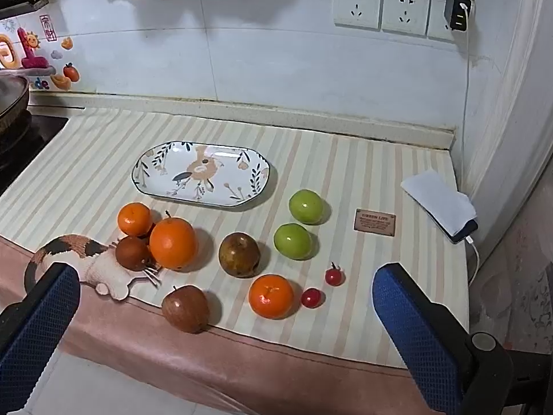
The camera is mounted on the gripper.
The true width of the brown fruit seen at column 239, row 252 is 64 mm.
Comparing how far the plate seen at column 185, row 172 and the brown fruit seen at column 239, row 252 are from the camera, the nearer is the brown fruit.
